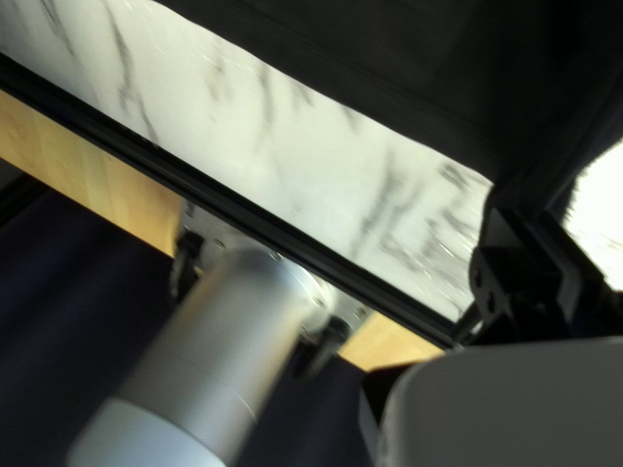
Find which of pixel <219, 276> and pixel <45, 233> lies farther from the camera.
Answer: pixel <45, 233>
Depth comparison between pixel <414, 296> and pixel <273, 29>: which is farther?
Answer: pixel <414, 296>
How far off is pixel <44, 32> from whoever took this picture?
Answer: 327 mm
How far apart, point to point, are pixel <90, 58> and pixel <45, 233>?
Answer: 468 mm
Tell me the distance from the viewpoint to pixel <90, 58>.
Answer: 326 mm
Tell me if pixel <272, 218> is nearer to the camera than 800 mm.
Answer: yes
